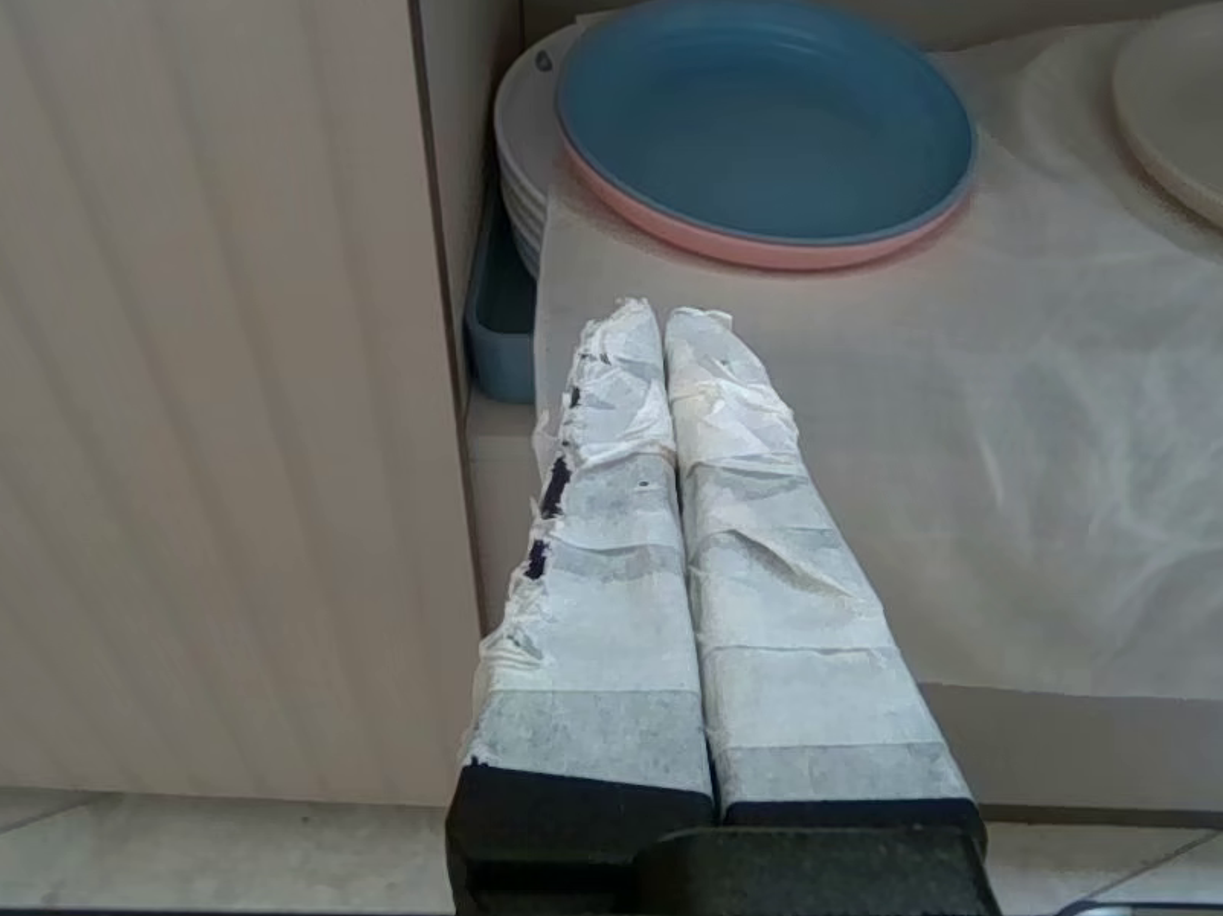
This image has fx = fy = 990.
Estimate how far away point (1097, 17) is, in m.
0.63
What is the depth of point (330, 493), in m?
0.42
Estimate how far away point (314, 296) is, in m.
0.34
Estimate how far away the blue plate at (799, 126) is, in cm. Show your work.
True size ~ 18.8 cm
Opposite edges: (564, 68), (970, 169)
Apparent size = sqrt((970 - 564)**2 + (169 - 68)**2) = 418 px
Distance = focal length * true size / apparent size = 990 * 18.8 / 418 = 44.5 cm
